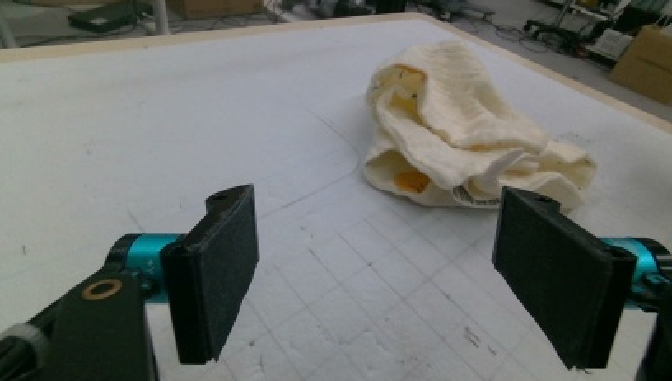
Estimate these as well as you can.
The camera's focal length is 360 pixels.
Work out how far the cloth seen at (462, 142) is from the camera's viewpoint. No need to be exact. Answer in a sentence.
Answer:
Along the camera's viewing axis, the cloth seen at (462, 142) is 226 millimetres out.
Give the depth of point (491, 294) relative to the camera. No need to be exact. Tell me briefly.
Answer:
In camera coordinates, point (491, 294) has a depth of 179 millimetres.
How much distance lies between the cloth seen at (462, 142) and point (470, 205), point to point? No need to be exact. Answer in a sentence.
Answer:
In the real scene, the cloth seen at (462, 142) and point (470, 205) are separated by 40 millimetres, point to point.
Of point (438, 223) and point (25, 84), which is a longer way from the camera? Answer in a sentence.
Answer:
Of the pair point (438, 223) and point (25, 84), the one farther out is point (25, 84).
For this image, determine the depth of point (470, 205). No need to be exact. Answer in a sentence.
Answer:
From the look of it, point (470, 205) is 218 millimetres from the camera.
